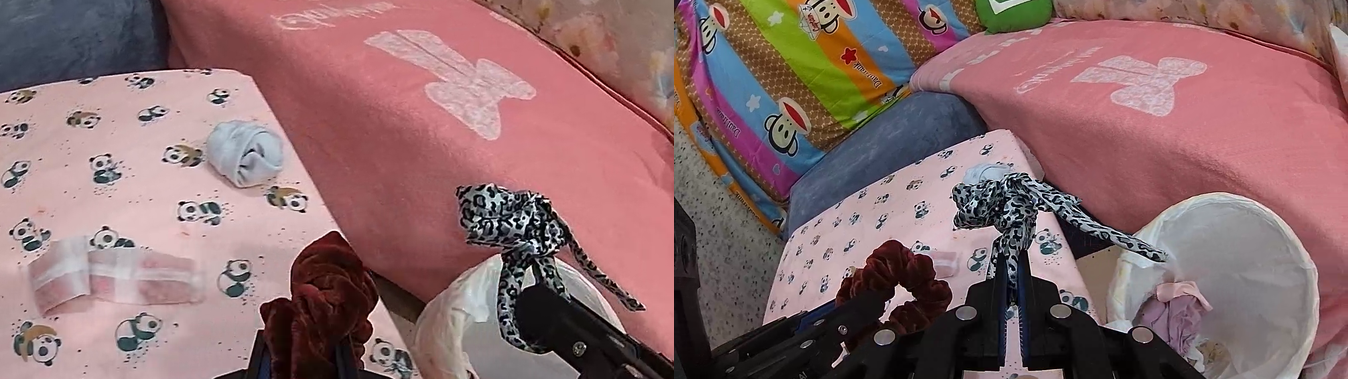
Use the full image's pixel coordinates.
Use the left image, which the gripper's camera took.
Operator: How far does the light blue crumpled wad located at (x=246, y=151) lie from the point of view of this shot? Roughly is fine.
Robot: about 32 cm
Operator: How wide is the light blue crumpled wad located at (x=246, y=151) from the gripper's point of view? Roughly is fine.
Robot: about 7 cm
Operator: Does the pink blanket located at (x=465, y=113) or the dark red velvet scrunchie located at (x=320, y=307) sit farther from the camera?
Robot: the pink blanket
